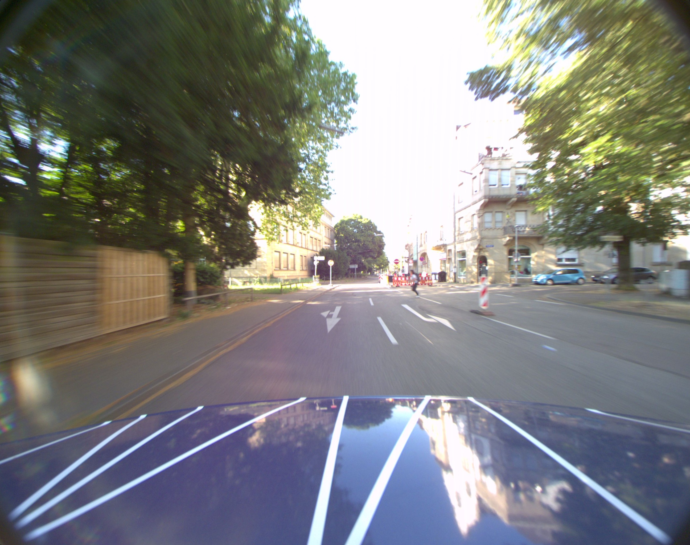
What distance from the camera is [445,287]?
2491 cm

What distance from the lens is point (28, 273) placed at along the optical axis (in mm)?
3714

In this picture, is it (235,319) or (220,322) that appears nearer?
(220,322)

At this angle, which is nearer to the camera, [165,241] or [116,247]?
[116,247]

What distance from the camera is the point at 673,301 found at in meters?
10.4

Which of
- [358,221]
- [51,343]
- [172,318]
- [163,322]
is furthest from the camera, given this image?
[358,221]

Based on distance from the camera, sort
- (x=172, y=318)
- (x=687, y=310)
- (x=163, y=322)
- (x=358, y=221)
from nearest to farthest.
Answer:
1. (x=163, y=322)
2. (x=172, y=318)
3. (x=687, y=310)
4. (x=358, y=221)

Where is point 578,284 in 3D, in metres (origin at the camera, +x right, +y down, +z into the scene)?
(19.90, 0.79, 20.75)

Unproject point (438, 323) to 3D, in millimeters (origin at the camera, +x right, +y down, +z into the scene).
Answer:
(3005, 1584, 7937)

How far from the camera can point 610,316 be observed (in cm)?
871

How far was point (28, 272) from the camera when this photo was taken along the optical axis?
12.2 ft

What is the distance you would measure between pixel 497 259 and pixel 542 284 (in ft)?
14.7

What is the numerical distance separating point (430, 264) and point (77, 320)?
37655 mm

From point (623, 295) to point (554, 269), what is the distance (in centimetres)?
1183

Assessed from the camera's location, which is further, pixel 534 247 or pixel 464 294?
pixel 534 247

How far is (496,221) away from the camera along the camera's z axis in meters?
24.5

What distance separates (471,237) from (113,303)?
92.6ft

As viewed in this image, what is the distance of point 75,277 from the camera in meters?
4.36

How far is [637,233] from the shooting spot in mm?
11841

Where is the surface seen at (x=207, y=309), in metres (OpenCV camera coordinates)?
(-5.38, 1.32, 9.38)

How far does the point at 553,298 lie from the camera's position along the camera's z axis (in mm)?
13776

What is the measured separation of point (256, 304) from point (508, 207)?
25127mm

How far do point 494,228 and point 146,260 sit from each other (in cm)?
2743
